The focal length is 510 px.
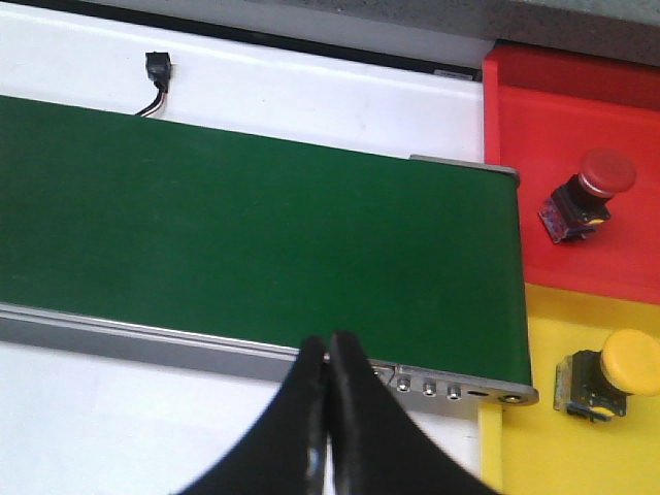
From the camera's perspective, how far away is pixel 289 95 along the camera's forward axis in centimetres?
47.7

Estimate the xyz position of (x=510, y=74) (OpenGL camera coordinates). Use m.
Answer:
(0.177, 0.154, -0.491)

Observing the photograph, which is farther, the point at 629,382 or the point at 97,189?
the point at 97,189

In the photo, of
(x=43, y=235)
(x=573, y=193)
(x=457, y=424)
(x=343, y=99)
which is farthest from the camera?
(x=343, y=99)

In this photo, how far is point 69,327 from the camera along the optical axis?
287 millimetres

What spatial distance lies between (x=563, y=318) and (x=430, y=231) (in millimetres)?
131

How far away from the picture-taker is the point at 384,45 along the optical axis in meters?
0.500

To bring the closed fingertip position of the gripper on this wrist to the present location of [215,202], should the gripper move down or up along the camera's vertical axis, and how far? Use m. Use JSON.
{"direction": "up", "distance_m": 0.053}

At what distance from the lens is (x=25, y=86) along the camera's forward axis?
463mm

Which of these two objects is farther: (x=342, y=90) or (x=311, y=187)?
(x=342, y=90)

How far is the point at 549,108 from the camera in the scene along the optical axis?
493mm

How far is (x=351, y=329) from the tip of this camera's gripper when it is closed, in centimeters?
17.5

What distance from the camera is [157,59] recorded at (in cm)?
46.6

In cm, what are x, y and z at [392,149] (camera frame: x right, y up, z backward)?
(5.8, 7.7, -45.3)

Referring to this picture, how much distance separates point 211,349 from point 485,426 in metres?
0.170

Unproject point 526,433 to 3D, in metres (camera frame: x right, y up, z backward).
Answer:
(0.130, -0.129, -0.333)

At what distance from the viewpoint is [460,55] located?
494 millimetres

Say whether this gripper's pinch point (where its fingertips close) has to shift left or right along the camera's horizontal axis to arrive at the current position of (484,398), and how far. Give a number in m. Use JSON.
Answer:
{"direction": "right", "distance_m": 0.087}

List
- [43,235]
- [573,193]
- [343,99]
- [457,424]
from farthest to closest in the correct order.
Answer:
[343,99] > [573,193] > [457,424] > [43,235]

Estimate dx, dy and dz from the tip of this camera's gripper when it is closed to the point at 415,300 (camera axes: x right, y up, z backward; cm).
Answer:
(5.0, -0.7, -18.6)

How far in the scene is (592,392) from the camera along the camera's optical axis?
31.2cm

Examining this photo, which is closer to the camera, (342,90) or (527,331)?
(527,331)

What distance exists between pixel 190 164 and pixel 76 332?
4.89 inches

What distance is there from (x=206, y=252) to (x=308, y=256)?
0.203 feet

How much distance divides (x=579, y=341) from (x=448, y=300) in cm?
13.2

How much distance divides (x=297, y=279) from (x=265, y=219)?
4.7cm

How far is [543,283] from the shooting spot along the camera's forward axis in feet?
1.171
